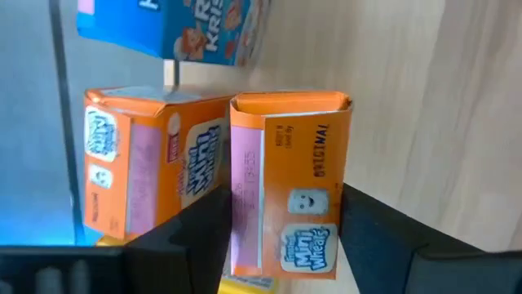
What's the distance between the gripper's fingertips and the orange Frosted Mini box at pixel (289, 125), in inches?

1.5 in

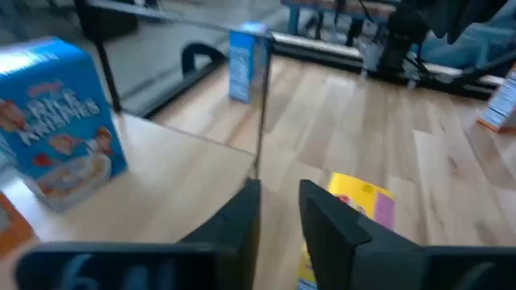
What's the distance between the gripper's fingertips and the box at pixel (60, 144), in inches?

7.4 in

